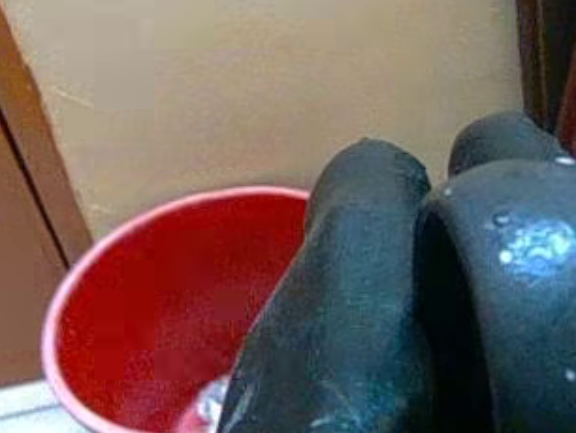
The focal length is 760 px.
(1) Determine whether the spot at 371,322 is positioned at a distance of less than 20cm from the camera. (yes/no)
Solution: yes
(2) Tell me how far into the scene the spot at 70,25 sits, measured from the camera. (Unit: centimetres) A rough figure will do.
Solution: 62cm
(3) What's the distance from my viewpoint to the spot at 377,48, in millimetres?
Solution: 661mm
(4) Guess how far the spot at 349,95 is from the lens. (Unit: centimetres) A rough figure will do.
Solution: 70cm
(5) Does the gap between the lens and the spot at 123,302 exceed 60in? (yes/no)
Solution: no
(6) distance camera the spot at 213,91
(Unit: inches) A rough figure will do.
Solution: 27in
